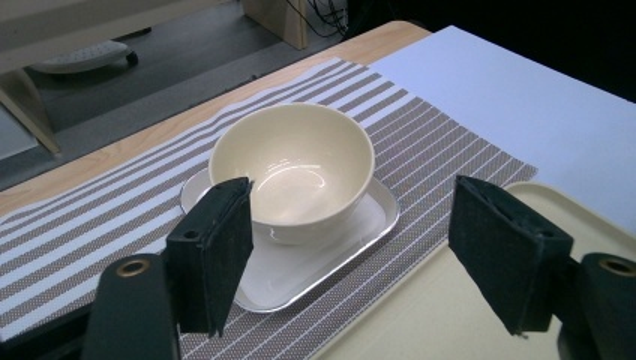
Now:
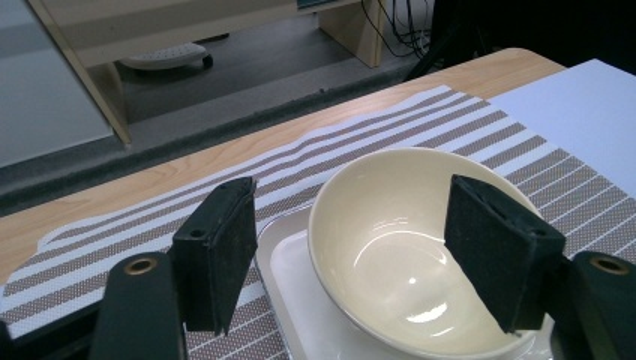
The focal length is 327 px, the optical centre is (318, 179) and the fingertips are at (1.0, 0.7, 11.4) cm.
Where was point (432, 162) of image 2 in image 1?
[306, 113]
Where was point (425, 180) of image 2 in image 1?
[301, 128]
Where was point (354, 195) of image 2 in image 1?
[247, 145]
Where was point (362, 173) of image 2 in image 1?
[251, 127]
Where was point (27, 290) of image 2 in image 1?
out of view
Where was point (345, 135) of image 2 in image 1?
[254, 106]
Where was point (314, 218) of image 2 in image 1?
[213, 165]
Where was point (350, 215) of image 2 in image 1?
[246, 160]
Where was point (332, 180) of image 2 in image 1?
[226, 134]
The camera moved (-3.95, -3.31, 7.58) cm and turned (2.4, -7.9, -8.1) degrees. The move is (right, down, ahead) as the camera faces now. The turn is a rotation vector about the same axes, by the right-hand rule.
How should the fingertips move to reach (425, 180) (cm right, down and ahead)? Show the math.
Match in image 1: (301, 128)
Lens distortion: small
With the camera's turn undone = (301, 128) rotated by (-2.4, 7.9, 8.1) degrees = (352, 143)
Parallax in x = 352 - 425 = -73 px
Pixels from centre = 352 - 318 = 34 px
Depth = (focal length × move right - pixels from centre × move ahead) / parallax = (327 × (-3.95) - 34 × 7.58) / (-73) = (-1291.65 - 257.72) / (-73) = -1549.37 / (-73) = 21.2 cm
Right of the camera = (x - centre x) × depth / focal length = (425 - 318) × 21.2 / 327 = 6.9 cm
Down from the camera = (y - centre y) × depth / focal length = (180 - 179) × 21.2 / 327 = 0.1 cm
Offset = (right, down, depth) - fingertips = (6.9, 0.1, 21.2) - (1.0, 0.7, 11.4) = (5.9, -0.6, 9.8) cm
Between the fingers? no
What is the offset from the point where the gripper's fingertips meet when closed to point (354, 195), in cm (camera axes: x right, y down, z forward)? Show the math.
Match in image 1: (247, 145)
Lens distortion: small
With the camera's turn undone = (247, 145) rotated by (-2.4, 7.9, 8.1) degrees = (298, 153)
Parallax in x = 298 - 354 = -56 px
Pixels from centre = 298 - 318 = -20 px
Depth = (focal length × move right - pixels from centre × move ahead) / parallax = (327 × (-3.95) - (-20) × 7.58) / (-56) = (-1291.65 - (-151.6)) / (-56) = -1140.05 / (-56) = 20.4 cm
Right of the camera = (x - centre x) × depth / focal length = (354 - 318) × 20.4 / 327 = 2.2 cm
Down from the camera = (y - centre y) × depth / focal length = (195 - 179) × 20.4 / 327 = 1.0 cm
Offset = (right, down, depth) - fingertips = (2.2, 1.0, 20.4) - (1.0, 0.7, 11.4) = (1.2, 0.3, 9.0) cm
Between the fingers? no
